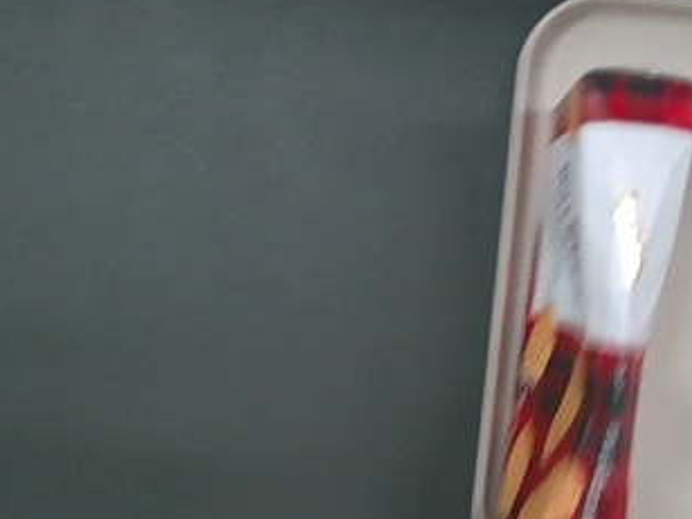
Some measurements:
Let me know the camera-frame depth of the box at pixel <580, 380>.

The box at pixel <580, 380> is at a depth of 0.303m.

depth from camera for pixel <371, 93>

Along the camera's viewing axis, pixel <371, 93> is 0.405m out.

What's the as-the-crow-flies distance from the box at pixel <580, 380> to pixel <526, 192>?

Measured point to point, the box at pixel <580, 380> and pixel <526, 192> are 0.114m apart.

